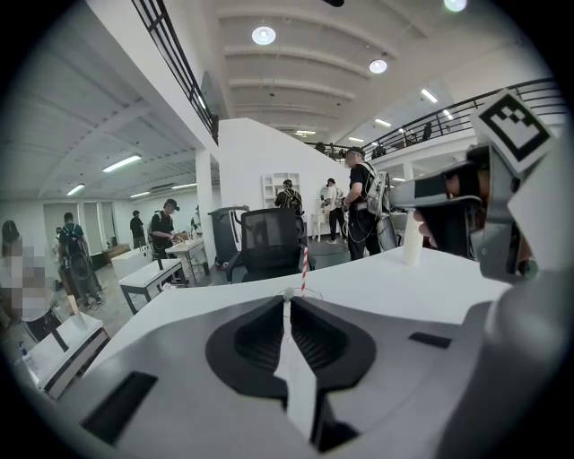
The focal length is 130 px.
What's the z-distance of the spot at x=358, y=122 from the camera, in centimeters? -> 572 centimetres
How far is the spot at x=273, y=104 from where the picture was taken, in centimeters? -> 539 centimetres
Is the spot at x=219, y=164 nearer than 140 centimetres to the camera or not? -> no
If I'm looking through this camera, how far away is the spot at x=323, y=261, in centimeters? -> 273 centimetres
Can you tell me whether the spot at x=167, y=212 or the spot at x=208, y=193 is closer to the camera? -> the spot at x=167, y=212
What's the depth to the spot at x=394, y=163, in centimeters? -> 417 centimetres
